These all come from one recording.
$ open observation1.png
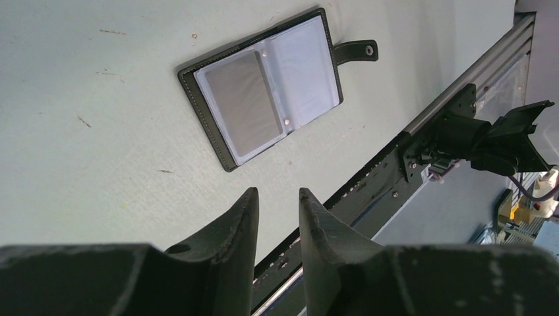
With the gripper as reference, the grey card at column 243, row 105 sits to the left.
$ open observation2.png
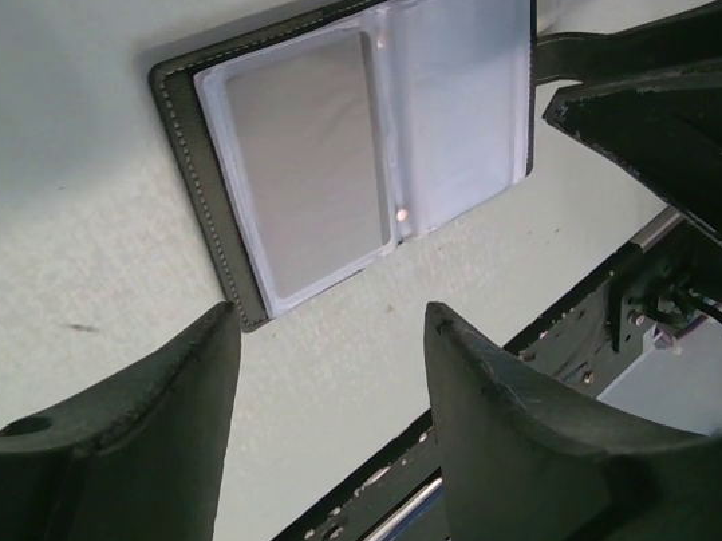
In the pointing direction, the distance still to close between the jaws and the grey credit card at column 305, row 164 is 66 mm.
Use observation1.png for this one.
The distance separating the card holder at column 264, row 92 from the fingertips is 140 mm.
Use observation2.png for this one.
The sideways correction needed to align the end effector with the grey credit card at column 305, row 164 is 9 mm left.
